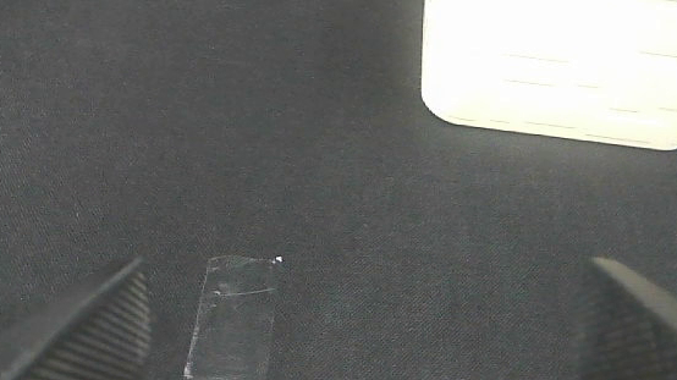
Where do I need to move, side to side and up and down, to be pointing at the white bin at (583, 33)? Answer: Right 141mm, up 2mm.
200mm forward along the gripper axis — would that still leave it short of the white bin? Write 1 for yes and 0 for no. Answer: 1
